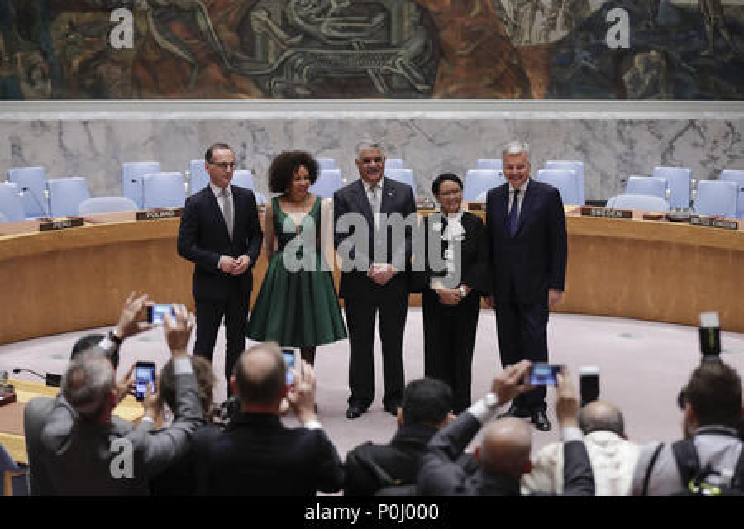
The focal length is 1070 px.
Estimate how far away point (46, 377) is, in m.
5.648
